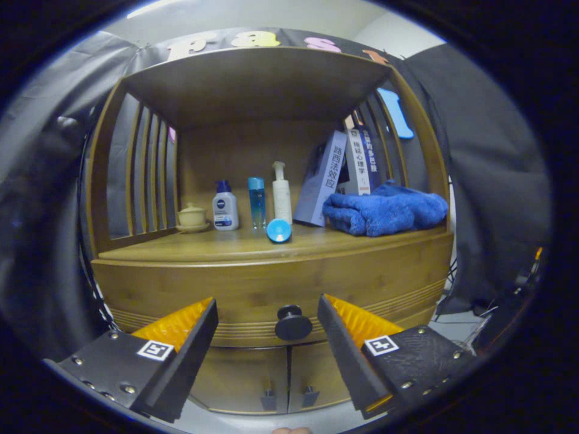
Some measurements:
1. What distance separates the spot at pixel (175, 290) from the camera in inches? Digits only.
7.3
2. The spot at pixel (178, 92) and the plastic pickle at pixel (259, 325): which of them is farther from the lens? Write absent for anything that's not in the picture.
absent
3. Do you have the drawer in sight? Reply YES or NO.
YES
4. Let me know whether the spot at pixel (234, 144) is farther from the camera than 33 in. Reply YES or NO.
NO
